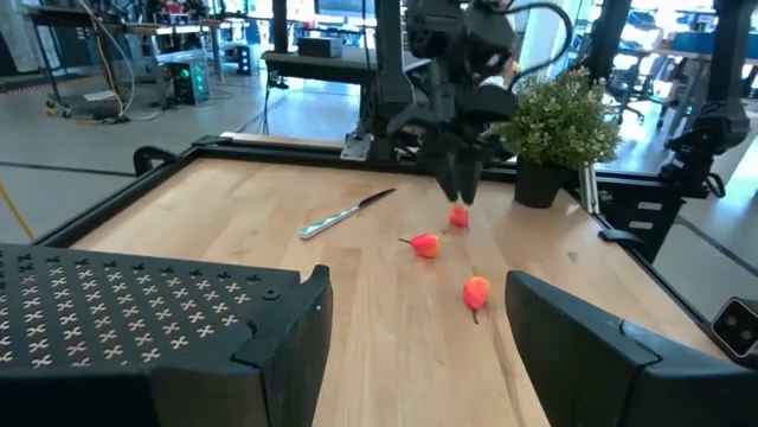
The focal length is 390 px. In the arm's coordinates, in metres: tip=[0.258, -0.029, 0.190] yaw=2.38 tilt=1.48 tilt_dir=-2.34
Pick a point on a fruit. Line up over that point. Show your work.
Fruit: pixel (424, 243)
Spot straight below the gripper: below the picture
Error right in the picture ≈ 0.055 m
Error up in the picture ≈ 0.335 m
Picture right, in the arm's axes = (cos(yaw), sin(yaw)) = (cos(2.38), sin(2.38)) = (-0.724, 0.690)
Picture up, in the arm's axes = (-sin(yaw), cos(yaw)) = (-0.690, -0.724)
Move = error right * picture right + error up * picture up = 0.055 * (-0.724, 0.690) + 0.335 * (-0.690, -0.724) = (-0.271, -0.205) m
Target = tip + move = (0.258, -0.029) + (-0.271, -0.205) = (-0.013, -0.234) m
Distance to move = sqrt((-0.271)^2 + (-0.205)^2) = 0.340 m
Already lined up (within 0.02 m)? 0.340 >= 0.02, so no
